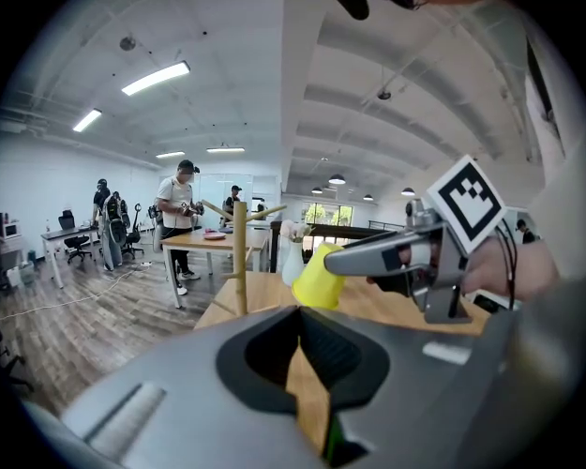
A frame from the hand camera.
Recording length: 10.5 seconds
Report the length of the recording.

The recording is 10.5 seconds long.

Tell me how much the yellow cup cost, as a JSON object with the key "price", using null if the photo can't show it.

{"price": null}

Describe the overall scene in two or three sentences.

This is a wide-angle view of a bright room with white walls, a wood-look floor and several tables. In the foreground, gray gripper devices are near a yellow cup and a wooden stand with pegs. Several people are standing in the background on the left.

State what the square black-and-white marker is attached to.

The marker is attached to the gray gripper device on the right.

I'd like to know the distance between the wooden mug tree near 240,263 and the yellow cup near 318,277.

about 13 cm

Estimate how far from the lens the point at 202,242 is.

about 117 cm

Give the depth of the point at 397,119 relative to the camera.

about 252 cm

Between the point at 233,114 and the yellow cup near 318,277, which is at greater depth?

the point at 233,114

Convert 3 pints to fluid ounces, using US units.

48 US fluid ounces

